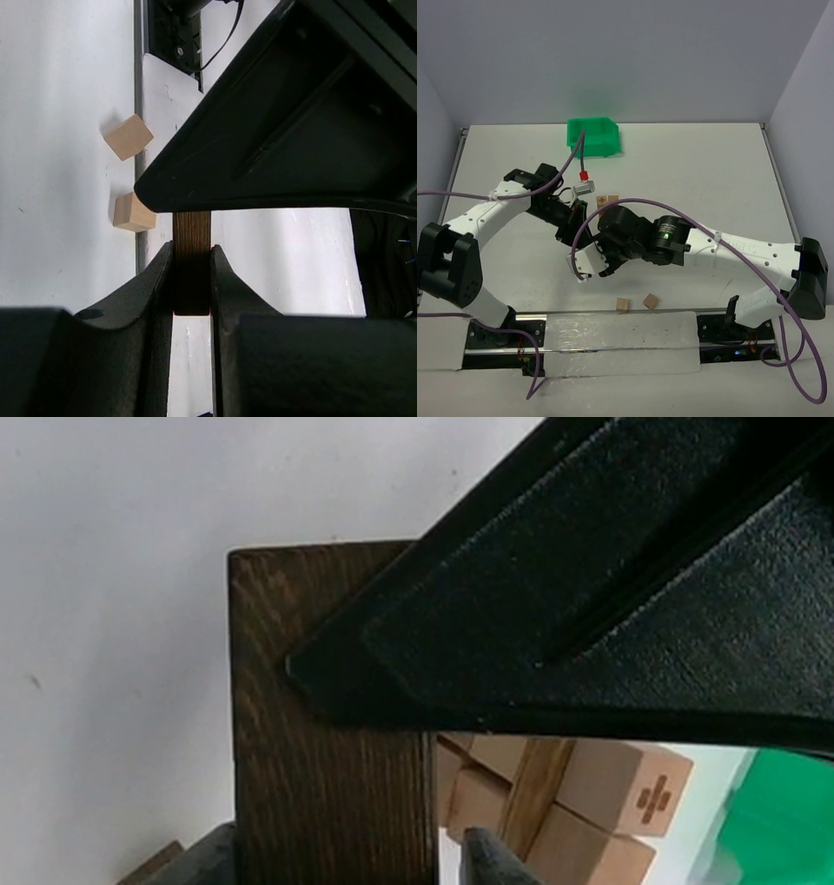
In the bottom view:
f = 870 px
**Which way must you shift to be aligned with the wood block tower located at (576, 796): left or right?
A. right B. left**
A. right

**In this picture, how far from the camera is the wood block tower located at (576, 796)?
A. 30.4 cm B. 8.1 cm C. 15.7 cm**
A. 30.4 cm

